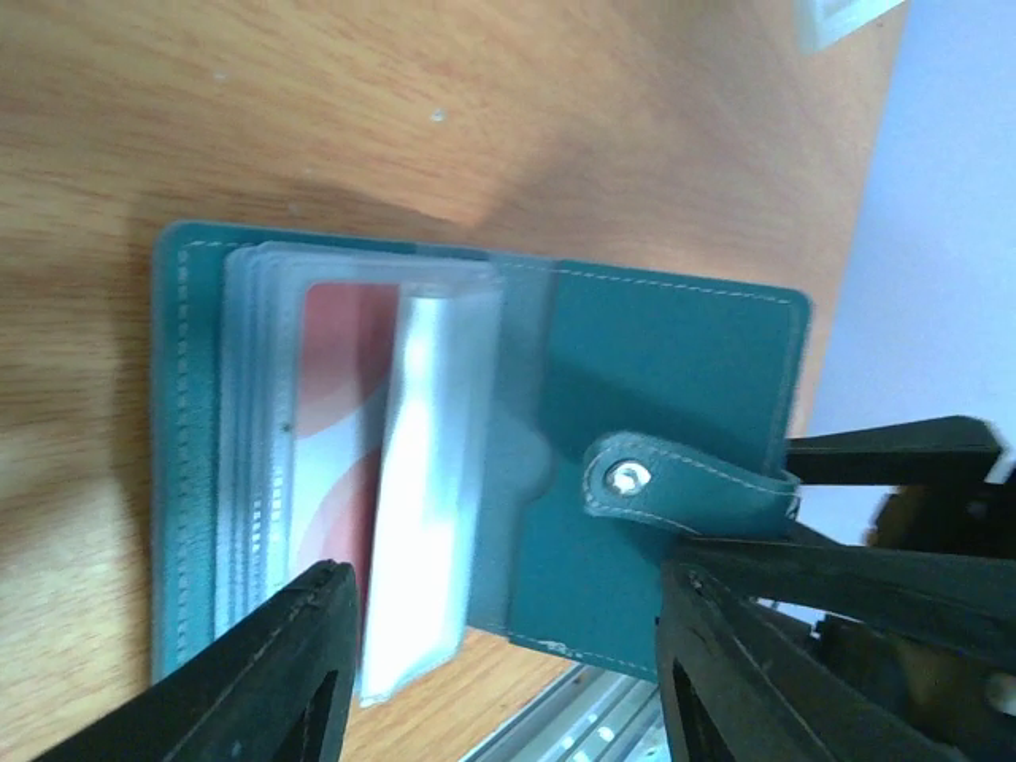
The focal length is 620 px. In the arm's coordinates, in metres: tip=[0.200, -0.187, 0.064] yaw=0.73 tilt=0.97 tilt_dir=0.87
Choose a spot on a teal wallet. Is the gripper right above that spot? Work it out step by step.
Teal wallet: pixel (640, 411)
Going straight down, the gripper lands at: (337, 515)
Offset right in the image ~ 0.058 m
Offset up in the image ~ 0.010 m
Image right, in the arm's axes = (cos(yaw), sin(yaw)) = (cos(0.73), sin(0.73)) = (0.745, 0.667)
Image up, in the arm's axes = (-sin(yaw), cos(yaw)) = (-0.667, 0.745)
Move = offset right * image right + offset up * image up = 0.058 * (0.745, 0.667) + 0.010 * (-0.667, 0.745) = (0.037, 0.046) m
Target = tip + move = (0.200, -0.187) + (0.037, 0.046) = (0.237, -0.141) m
Distance to move = sqrt(0.037**2 + 0.046**2) = 0.059 m
Lined up (within 0.02 m)? 0.059 >= 0.02, so no
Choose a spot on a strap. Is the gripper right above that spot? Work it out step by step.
Strap: pixel (646, 480)
Going straight down, the gripper lands at: (337, 515)
Offset right in the image ~ 0.053 m
Offset up in the image ~ -0.003 m
Image right, in the arm's axes = (cos(yaw), sin(yaw)) = (cos(0.73), sin(0.73)) = (0.745, 0.667)
Image up, in the arm's axes = (-sin(yaw), cos(yaw)) = (-0.667, 0.745)
Move = offset right * image right + offset up * image up = 0.053 * (0.745, 0.667) + (-0.003) * (-0.667, 0.745) = (0.041, 0.033) m
Target = tip + move = (0.200, -0.187) + (0.041, 0.033) = (0.241, -0.154) m
Distance to move = sqrt(0.041**2 + 0.033**2) = 0.053 m
Lined up (within 0.02 m)? 0.053 >= 0.02, so no
